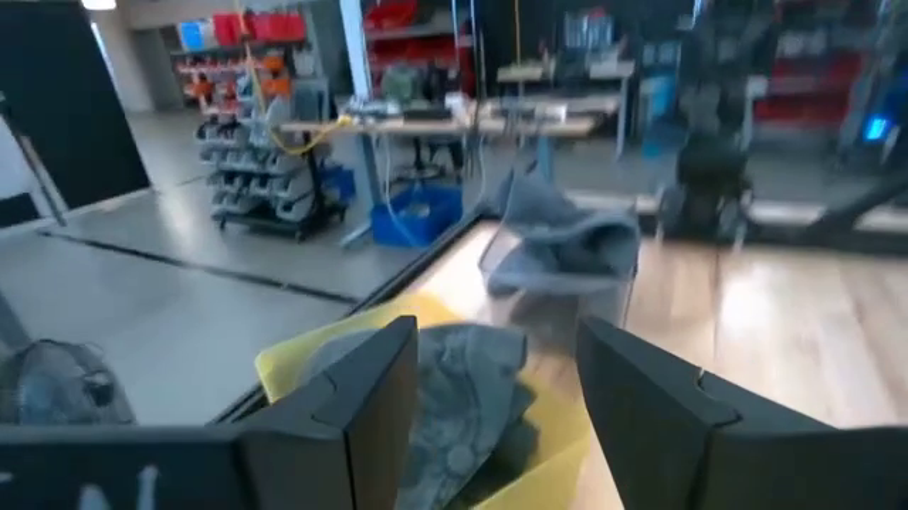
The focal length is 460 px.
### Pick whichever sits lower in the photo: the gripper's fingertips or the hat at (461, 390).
the hat at (461, 390)

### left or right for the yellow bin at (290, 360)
left

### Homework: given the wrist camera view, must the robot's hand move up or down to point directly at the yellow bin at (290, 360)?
down

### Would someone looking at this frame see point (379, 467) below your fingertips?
yes

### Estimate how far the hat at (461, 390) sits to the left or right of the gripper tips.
left 0.008 m

